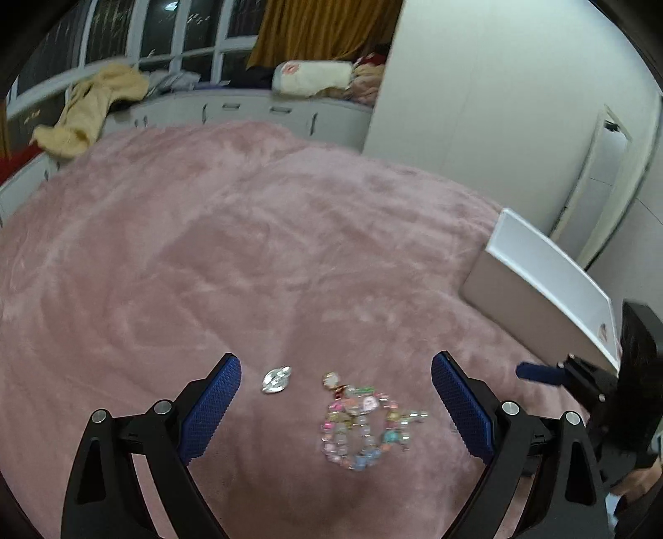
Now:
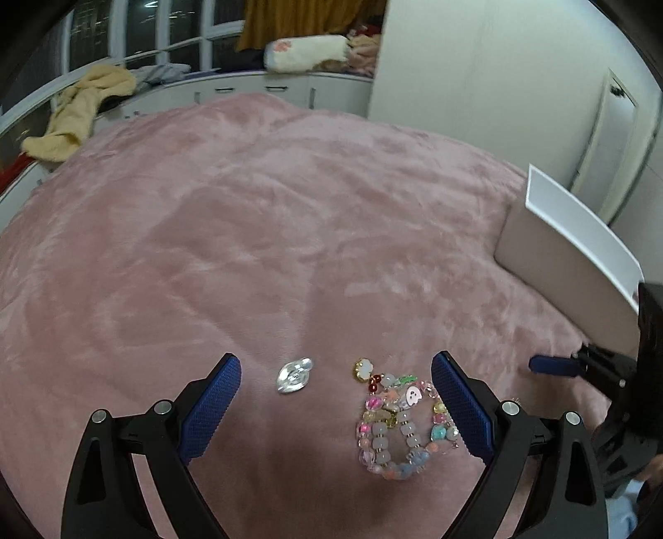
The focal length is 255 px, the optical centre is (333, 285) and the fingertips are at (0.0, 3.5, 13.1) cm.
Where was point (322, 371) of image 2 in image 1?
[297, 379]
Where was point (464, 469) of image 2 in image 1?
[412, 469]
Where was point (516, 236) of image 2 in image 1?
[481, 275]
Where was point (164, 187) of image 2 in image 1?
[174, 210]
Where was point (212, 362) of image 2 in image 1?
[212, 363]
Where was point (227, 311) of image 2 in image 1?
[225, 326]
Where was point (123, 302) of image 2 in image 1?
[138, 310]
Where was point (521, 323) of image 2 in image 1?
[477, 351]
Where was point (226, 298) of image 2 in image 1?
[226, 315]
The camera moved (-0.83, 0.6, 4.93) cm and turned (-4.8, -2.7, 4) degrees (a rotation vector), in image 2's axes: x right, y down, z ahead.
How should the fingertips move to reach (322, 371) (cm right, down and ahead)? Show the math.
Same point in image 1: (297, 379)
Lens distortion: too large to triangulate
Estimated depth ≈ 16.7 cm
Right of the camera ≈ -0.8 cm
Down from the camera ≈ 5.9 cm
Offset = (right, down, depth) − fingertips = (-0.8, 5.9, 16.7) − (0.0, 3.5, 13.1) = (-0.8, 2.4, 3.6) cm
Between the fingers? no
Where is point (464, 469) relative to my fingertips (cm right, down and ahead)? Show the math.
Same point in image 1: (412, 469)
Lens distortion: too large to triangulate
Estimated depth ≈ 13.1 cm
Right of the camera ≈ 9.6 cm
Down from the camera ≈ 13.5 cm
Offset = (right, down, depth) − fingertips = (9.6, 13.5, 13.1) − (0.0, 3.5, 13.1) = (9.6, 10.0, 0.0) cm
Between the fingers? no
